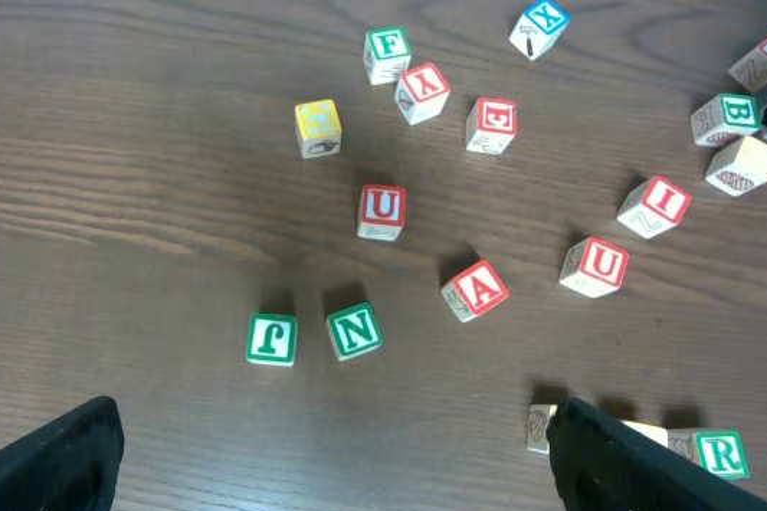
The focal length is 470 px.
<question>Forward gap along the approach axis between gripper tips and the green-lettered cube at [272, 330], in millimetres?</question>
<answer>180 millimetres</answer>
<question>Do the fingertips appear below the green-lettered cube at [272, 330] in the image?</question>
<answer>yes</answer>
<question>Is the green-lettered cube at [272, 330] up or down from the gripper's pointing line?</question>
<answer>down</answer>
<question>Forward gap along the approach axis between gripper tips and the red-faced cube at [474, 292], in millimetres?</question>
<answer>203 millimetres</answer>
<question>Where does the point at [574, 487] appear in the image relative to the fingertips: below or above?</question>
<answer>below</answer>
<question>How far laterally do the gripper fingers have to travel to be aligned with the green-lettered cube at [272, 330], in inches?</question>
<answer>left 1.5 inches</answer>
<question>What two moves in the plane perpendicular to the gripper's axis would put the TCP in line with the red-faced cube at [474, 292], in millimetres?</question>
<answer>right 97 millimetres and down 87 millimetres</answer>
